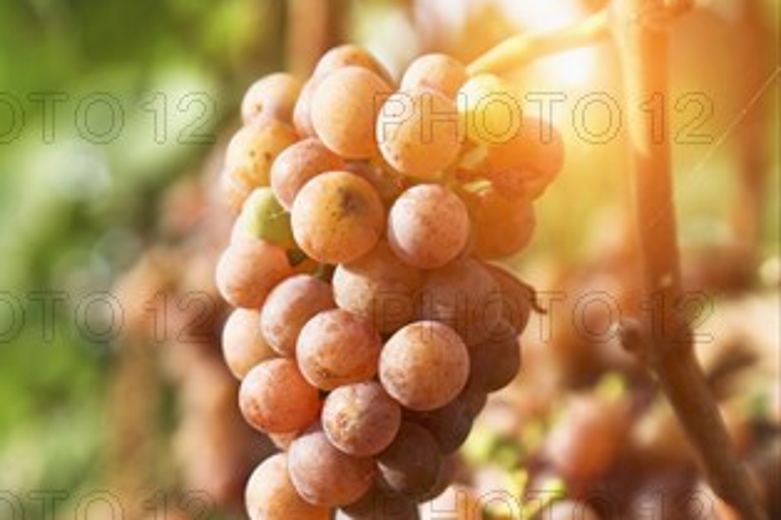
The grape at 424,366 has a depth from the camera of 365 mm.
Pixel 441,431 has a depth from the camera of 379 mm.
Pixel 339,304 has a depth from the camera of 376 mm.
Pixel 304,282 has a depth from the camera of 377 mm.
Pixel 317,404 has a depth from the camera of 383 mm.
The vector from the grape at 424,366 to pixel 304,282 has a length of 27 mm.
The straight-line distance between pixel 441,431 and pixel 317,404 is 21 mm.
